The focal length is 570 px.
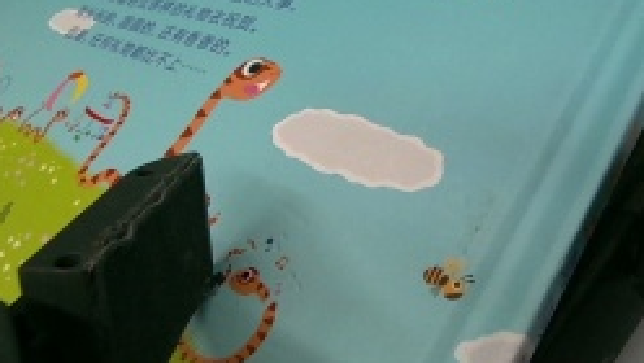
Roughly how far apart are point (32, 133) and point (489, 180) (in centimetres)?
13.8

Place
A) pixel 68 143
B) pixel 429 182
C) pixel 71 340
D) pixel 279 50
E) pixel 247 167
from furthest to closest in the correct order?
pixel 68 143
pixel 279 50
pixel 247 167
pixel 429 182
pixel 71 340

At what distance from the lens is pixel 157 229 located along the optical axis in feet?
0.271

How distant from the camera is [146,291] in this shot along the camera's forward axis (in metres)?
0.079

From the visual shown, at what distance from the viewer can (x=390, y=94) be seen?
107 millimetres

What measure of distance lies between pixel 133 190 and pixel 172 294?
17 mm

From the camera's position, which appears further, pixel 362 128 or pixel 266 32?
pixel 266 32

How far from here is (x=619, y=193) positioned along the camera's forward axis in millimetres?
100

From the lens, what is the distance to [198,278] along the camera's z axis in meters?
0.098

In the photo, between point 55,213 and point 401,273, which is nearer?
point 401,273

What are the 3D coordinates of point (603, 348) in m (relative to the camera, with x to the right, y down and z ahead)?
(0.053, 0.032, 0.102)

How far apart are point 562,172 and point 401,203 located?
0.026m

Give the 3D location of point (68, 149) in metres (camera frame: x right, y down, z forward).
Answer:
(-0.067, -0.009, 0.156)

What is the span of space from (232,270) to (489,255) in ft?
0.151

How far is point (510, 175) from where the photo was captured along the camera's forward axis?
0.287ft

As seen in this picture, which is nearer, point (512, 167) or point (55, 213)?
point (512, 167)

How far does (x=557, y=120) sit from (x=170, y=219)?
0.205 ft

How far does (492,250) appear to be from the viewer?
0.083m

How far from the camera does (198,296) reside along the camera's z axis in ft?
0.323

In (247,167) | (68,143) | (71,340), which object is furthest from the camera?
(68,143)

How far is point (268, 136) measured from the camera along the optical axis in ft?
0.388

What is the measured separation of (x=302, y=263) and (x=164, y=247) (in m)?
0.023

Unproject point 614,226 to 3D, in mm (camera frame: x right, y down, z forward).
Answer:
(51, 8, 94)
